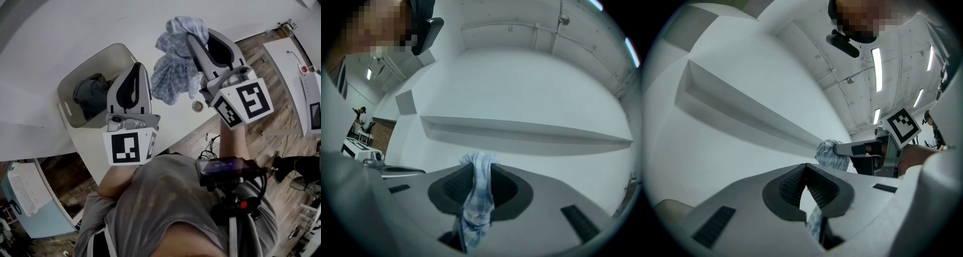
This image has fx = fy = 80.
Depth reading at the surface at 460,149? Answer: Somewhere near 517 mm.
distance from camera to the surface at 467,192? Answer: Maybe 87 mm.
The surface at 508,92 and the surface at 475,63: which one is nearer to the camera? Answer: The closer one is the surface at 508,92.
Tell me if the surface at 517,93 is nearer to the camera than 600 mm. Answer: yes
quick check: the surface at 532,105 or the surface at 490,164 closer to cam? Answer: The closer one is the surface at 490,164.
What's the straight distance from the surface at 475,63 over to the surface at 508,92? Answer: It comes to 643 mm.
